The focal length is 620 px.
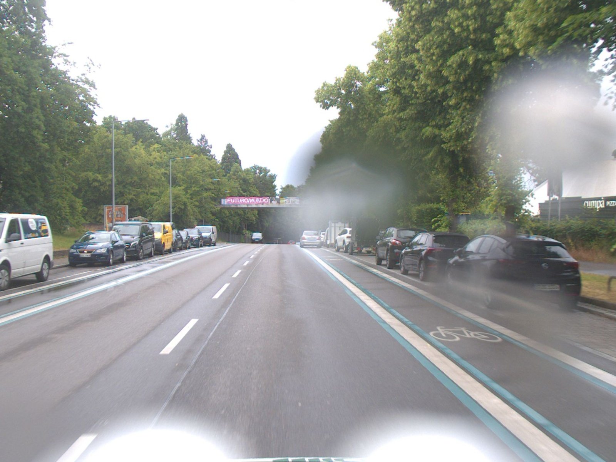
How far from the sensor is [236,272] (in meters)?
20.6

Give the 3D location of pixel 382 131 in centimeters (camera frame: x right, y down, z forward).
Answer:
(397, -508, 3333)

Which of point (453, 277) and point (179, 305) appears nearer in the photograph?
point (179, 305)

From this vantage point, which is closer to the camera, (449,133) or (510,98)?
(510,98)

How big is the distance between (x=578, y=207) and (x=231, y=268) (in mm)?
15596

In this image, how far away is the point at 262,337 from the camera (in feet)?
28.3

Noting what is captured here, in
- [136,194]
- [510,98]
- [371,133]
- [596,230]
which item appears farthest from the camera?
[136,194]

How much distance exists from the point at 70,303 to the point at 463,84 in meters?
13.3

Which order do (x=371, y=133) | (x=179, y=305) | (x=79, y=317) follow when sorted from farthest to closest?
1. (x=371, y=133)
2. (x=179, y=305)
3. (x=79, y=317)

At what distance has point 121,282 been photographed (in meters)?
17.7

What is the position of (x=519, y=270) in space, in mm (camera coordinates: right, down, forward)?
(4114, 728, 12232)

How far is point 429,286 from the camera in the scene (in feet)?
54.7

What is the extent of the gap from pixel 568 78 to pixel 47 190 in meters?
32.1

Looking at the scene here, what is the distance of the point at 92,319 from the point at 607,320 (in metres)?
8.93

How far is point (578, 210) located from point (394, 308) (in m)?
18.7

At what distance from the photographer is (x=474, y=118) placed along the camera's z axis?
20860mm

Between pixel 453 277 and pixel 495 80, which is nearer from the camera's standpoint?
pixel 453 277

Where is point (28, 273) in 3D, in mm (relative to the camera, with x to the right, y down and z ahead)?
(-7975, 1148, 17533)

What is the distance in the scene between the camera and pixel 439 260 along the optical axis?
60.0 ft

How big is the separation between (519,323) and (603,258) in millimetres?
14537

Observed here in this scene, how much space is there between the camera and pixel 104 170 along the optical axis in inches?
3109

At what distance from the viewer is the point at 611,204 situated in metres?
24.8

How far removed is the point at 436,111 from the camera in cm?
2740
